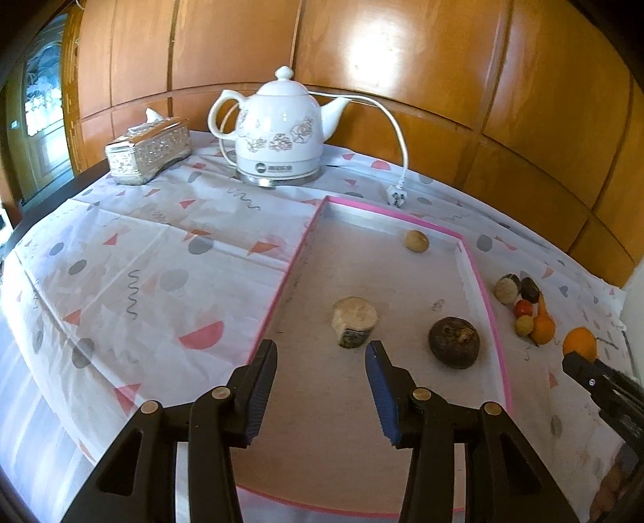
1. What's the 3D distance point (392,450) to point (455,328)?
10.8 cm.
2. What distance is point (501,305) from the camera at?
25.3 cm.
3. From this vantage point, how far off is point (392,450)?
12.9 cm.
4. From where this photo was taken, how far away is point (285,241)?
26.8 cm.
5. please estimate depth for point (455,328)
17.7 cm.
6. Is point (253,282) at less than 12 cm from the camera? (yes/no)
No.
